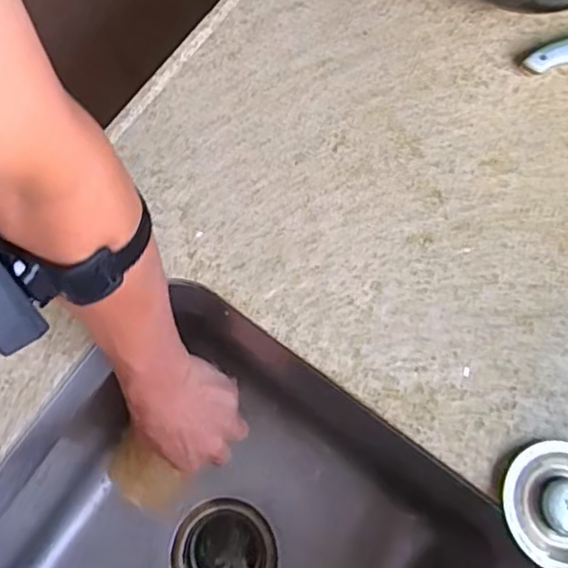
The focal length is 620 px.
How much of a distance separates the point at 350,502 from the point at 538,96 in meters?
0.451

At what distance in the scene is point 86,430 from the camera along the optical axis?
26.16 inches

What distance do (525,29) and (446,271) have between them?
10.00 inches

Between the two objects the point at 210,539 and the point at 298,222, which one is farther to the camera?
the point at 210,539

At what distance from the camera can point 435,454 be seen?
49.6 centimetres

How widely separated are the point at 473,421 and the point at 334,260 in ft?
0.526

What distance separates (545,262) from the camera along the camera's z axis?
524mm

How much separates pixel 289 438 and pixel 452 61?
42.5 cm

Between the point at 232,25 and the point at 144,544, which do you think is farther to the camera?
the point at 144,544

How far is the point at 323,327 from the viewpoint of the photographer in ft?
1.681

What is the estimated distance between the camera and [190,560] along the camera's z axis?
0.706m

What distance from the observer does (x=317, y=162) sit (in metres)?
0.540

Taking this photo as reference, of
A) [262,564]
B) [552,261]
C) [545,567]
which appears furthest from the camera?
[262,564]

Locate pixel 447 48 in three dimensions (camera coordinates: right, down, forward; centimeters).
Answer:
(15.5, -22.3, 56.1)

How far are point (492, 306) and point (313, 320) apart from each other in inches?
5.75

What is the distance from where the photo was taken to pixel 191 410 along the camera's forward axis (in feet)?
1.720

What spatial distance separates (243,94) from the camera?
0.553 metres

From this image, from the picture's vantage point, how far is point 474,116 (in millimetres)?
550

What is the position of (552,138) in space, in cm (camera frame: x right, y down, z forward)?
(23.8, -13.1, 54.5)

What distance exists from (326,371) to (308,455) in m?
0.228

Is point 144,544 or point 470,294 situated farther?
point 144,544

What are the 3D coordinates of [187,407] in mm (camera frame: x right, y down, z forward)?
(-79, 96, 521)

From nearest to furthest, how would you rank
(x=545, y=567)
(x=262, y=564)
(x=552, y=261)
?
(x=545, y=567), (x=552, y=261), (x=262, y=564)
